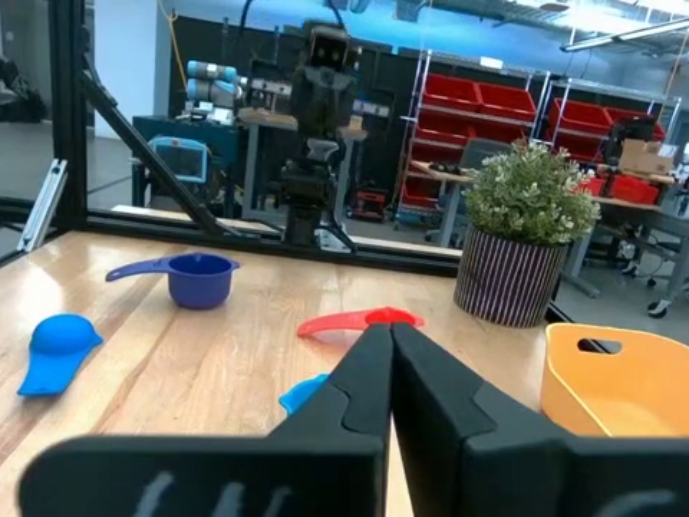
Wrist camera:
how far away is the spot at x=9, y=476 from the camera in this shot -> Approx. 11 in
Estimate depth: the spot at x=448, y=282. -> Approx. 30 in
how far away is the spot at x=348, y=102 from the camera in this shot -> Approx. 22 in
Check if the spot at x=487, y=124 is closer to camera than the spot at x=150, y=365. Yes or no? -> No
